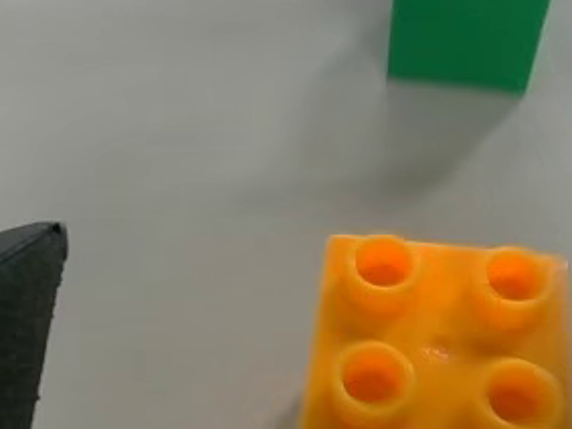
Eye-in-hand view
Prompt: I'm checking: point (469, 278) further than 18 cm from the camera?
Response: No.

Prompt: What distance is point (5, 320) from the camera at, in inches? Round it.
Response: Somewhere near 3 in.

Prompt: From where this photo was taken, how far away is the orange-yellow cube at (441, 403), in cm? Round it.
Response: Looks like 9 cm.

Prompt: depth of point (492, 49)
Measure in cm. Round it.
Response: Its depth is about 18 cm.

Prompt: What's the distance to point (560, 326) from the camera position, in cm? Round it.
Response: Maybe 10 cm.

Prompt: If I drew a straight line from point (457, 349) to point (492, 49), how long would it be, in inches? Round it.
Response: Close to 4 in.

